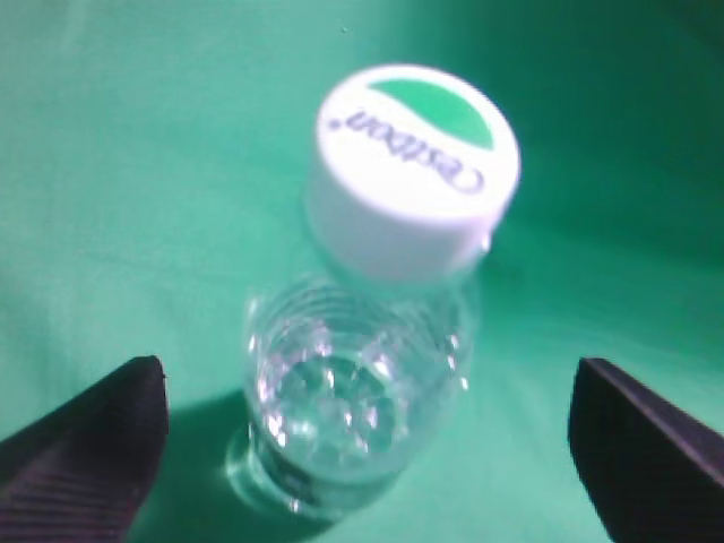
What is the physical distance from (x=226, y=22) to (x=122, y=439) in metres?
0.359

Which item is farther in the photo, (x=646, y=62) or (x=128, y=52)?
(x=646, y=62)

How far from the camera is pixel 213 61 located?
1.212 ft

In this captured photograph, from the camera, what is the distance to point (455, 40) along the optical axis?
417mm

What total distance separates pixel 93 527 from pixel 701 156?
0.403m

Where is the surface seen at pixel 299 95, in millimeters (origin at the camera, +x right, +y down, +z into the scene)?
(-41, -102, 361)

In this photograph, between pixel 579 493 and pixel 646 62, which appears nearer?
pixel 579 493

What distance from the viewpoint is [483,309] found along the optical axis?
283 millimetres

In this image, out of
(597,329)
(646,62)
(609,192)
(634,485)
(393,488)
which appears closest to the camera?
(634,485)

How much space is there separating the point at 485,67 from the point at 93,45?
10.45 inches

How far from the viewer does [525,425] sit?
0.824 feet

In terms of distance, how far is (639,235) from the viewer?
324 mm

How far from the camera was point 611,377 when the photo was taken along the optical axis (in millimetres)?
107

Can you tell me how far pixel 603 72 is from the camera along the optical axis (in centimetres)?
41.4

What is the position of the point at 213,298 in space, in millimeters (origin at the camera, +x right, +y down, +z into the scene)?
(-72, 22, 270)

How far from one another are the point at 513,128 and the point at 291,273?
0.184m

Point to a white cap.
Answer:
(405, 181)

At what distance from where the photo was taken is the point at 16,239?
0.275m
